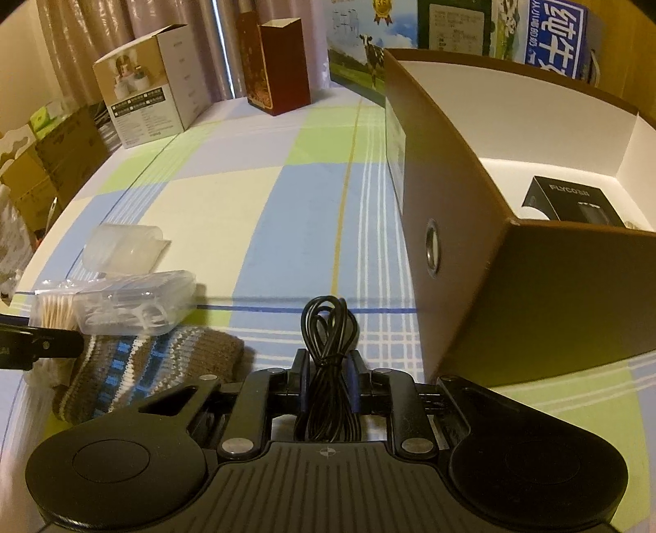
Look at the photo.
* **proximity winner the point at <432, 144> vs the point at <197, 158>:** The point at <432, 144>
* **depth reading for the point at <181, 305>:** 0.183 metres
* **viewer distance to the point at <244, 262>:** 0.228 metres
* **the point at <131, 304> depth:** 0.171 metres
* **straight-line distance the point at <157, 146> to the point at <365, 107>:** 0.332 metres
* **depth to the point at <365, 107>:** 0.398 metres
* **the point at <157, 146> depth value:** 0.404 metres
